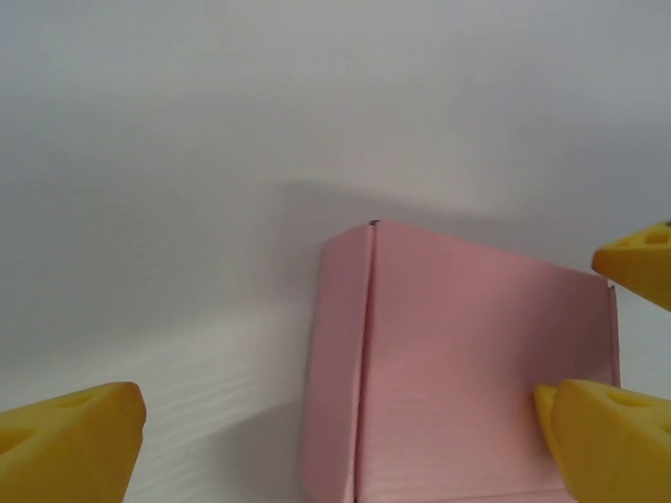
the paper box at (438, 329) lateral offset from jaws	3.5 centimeters right.
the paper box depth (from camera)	14.3 centimeters.
